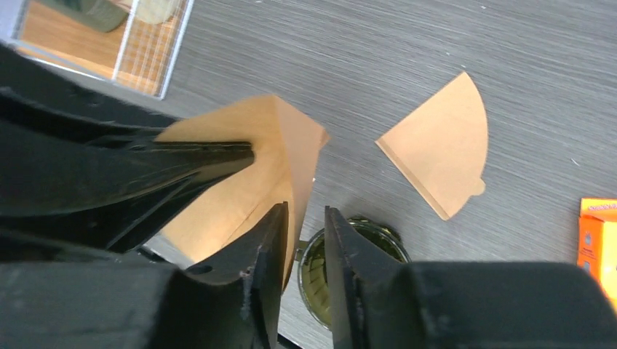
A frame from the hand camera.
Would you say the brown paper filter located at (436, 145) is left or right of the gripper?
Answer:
My answer: right.
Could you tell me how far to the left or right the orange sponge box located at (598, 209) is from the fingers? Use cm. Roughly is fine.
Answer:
That's 28 cm right.
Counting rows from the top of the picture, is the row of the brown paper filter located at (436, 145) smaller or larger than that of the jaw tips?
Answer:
The row number is smaller for the brown paper filter located at (436, 145).
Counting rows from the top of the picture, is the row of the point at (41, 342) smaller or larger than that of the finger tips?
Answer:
The row number is larger for the point at (41, 342).
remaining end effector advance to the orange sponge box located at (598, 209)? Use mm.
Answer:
About 83 mm, forward only.
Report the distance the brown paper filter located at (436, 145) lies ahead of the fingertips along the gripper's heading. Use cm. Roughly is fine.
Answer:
16 cm or so.
